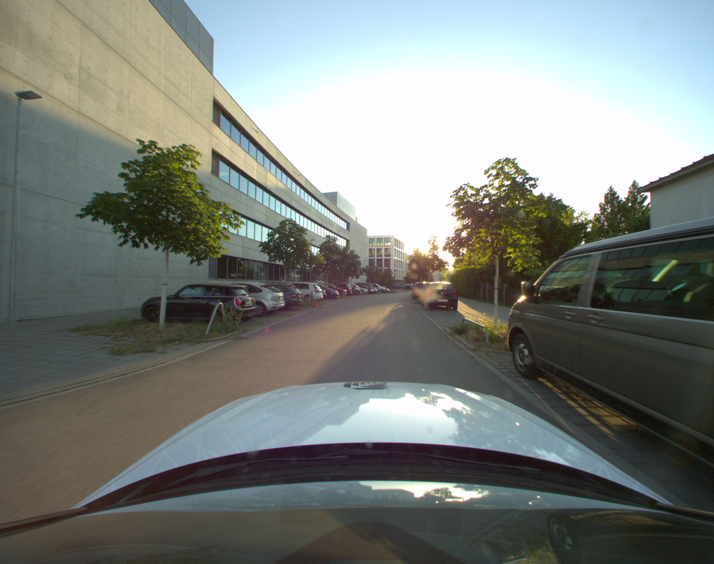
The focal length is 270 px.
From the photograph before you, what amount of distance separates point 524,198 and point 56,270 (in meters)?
15.1

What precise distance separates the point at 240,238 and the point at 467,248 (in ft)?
62.3

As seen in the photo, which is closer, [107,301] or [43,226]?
[43,226]

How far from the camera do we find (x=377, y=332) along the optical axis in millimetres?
7968

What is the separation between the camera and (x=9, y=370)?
4408mm

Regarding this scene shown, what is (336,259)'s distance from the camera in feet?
89.6

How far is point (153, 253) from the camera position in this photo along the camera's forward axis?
1357cm

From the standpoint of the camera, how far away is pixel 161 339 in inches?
262

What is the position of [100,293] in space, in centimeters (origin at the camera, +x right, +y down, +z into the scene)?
(-1083, 53, 1106)

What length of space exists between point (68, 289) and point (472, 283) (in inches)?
879

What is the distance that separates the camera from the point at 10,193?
835cm

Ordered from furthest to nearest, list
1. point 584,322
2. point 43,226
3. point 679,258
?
point 43,226, point 584,322, point 679,258

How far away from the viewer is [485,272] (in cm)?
2132

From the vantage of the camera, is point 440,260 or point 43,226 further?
point 440,260

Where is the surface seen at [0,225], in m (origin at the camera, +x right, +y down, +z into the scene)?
(-11.03, -1.67, 8.16)

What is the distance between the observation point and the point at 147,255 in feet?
43.3

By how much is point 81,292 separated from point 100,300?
77 centimetres

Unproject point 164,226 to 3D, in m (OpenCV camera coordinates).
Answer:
(-5.48, -1.48, 7.39)

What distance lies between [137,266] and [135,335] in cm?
776

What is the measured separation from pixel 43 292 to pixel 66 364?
24.1ft

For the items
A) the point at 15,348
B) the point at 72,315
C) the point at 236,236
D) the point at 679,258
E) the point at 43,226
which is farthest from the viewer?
the point at 236,236

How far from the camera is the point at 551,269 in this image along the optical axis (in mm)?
3631

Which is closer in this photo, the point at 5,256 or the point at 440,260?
the point at 5,256
